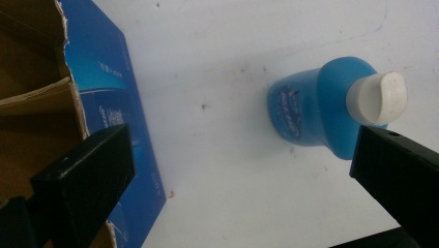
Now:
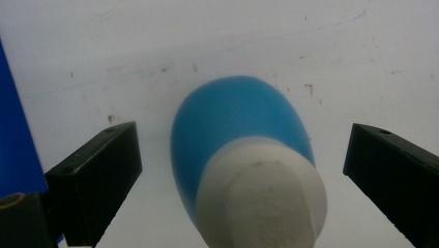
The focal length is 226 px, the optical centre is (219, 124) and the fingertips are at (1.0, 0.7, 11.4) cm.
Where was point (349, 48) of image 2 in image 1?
[372, 51]
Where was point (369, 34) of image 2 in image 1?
[385, 41]
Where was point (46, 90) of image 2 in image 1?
[157, 87]
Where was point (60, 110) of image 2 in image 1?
[167, 101]
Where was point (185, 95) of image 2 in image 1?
[258, 88]
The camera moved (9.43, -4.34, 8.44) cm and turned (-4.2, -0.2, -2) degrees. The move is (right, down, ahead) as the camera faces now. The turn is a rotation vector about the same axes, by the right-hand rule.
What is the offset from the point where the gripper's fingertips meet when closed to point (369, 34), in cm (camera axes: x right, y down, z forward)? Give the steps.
Same point in image 1: (385, 41)
Lens distortion: small, but the point shifts too little to triangulate reliably
Estimated depth: about 23.5 cm
Right of the camera: about 15.8 cm
Down from the camera: about -9.5 cm
Offset = (right, down, depth) - fingertips = (15.8, -9.5, 23.5) - (1.0, 0.7, 11.4) = (14.8, -10.2, 12.1) cm
Between the fingers? no
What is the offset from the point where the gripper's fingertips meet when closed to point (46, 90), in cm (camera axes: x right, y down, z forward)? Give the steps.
Same point in image 1: (157, 87)
Lens distortion: small
With the camera's turn undone = (157, 87) rotated by (4.2, 0.2, 2) degrees = (159, 68)
Parallax in x = 159 - 46 = 113 px
Pixels from centre = 159 - 219 = -60 px
Depth = (focal length * move right - pixels from centre * move ahead) / parallax = (226 * 9.43 - (-60) * 8.44) / 113 = (2131.18 - (-506.4)) / 113 = 2637.58 / 113 = 23.3 cm
Right of the camera: about -18.1 cm
Down from the camera: about -3.6 cm
Offset = (right, down, depth) - fingertips = (-18.1, -3.6, 23.3) - (1.0, 0.7, 11.4) = (-19.1, -4.3, 11.9) cm
Between the fingers? no
